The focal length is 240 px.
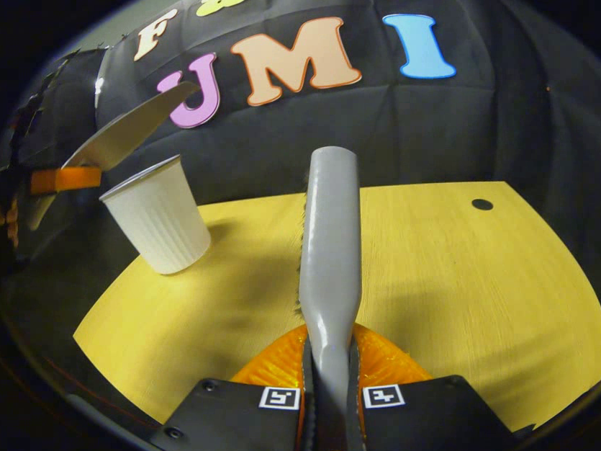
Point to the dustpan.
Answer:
[124, 134]

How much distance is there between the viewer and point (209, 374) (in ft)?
0.636

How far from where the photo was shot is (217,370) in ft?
0.649

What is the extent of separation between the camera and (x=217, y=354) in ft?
0.713

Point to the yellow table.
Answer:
[445, 289]

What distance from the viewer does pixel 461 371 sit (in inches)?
5.27

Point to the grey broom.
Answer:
[330, 252]

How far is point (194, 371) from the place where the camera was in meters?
0.199

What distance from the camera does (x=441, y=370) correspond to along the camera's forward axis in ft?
0.471
